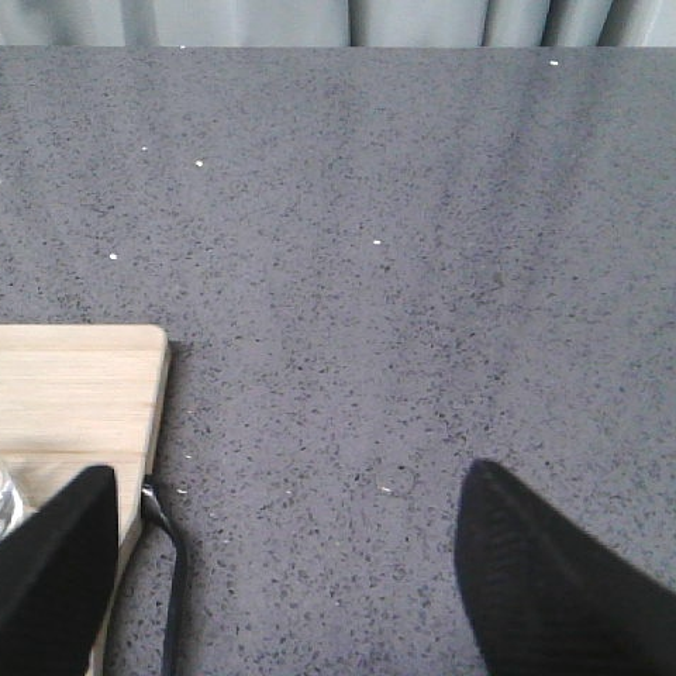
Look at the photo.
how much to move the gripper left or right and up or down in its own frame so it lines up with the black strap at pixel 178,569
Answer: Go 44 mm left and 107 mm down.
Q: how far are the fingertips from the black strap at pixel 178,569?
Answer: 161 mm, roughly.
